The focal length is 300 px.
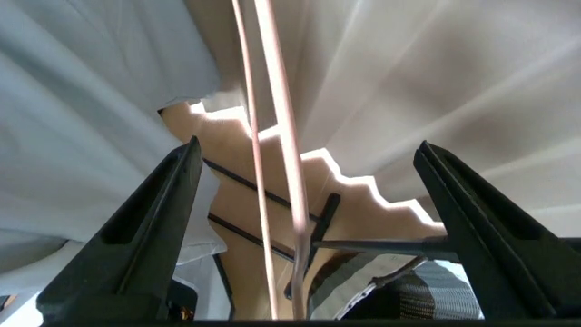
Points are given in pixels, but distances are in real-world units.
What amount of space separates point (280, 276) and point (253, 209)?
0.833ft

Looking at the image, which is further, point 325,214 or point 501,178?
point 325,214

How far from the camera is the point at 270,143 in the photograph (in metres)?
1.105

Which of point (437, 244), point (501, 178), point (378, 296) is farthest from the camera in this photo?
point (378, 296)

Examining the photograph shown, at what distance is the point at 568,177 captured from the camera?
527mm

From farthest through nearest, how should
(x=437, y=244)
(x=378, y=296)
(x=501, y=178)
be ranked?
(x=378, y=296) → (x=501, y=178) → (x=437, y=244)

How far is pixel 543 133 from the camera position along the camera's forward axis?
466 millimetres

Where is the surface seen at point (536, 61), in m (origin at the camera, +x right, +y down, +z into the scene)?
(0.312, -0.132, 0.362)

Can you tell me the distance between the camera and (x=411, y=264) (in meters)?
0.565

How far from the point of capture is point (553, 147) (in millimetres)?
482

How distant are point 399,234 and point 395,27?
0.827 m

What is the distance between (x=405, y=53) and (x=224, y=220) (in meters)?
0.795

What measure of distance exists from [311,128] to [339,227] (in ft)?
1.285

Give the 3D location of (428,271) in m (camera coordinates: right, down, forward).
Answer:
(0.400, 0.299, 0.831)

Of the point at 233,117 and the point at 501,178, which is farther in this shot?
the point at 233,117

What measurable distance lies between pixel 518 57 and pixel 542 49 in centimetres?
2.5

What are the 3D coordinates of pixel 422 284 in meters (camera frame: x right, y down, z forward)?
(0.414, 0.367, 0.901)

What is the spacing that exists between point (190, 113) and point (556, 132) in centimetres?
101.0

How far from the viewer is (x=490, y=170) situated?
621mm

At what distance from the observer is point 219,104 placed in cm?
106.0

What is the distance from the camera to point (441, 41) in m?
0.399

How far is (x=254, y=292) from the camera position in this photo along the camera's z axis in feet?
3.305

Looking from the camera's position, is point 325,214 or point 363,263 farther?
point 325,214
